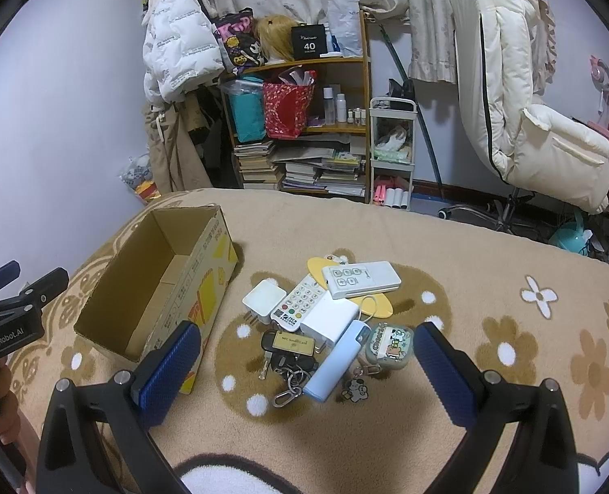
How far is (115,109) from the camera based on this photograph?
3.058 feet

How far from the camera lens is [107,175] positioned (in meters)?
1.010

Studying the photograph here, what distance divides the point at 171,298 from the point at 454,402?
26.1 centimetres

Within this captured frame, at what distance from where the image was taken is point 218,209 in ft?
1.125

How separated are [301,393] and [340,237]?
10.90 inches

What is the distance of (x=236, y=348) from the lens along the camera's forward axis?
0.985 feet

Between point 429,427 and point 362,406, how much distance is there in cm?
8.3

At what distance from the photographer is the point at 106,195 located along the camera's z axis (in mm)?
1030

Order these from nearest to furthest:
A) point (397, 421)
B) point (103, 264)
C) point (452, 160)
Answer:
1. point (397, 421)
2. point (103, 264)
3. point (452, 160)

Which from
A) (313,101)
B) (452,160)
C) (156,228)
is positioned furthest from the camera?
(452,160)

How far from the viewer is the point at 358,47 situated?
0.741 meters

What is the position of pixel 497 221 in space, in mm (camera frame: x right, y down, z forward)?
(867, -117, 877)

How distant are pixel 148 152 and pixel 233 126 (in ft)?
1.856

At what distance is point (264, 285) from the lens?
35.0 centimetres

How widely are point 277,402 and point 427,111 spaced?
1.323 metres

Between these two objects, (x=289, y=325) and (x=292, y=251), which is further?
(x=292, y=251)

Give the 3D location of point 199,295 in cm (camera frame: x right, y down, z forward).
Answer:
(-13.4, 6.1, 29.6)

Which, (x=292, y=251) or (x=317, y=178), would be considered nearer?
(x=292, y=251)

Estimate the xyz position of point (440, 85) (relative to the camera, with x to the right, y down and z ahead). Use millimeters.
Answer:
(658, -792, 896)

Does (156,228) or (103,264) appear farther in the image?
(103,264)

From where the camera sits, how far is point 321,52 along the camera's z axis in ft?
2.627

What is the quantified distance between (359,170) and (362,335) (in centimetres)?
103.0

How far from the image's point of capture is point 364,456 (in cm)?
18.4
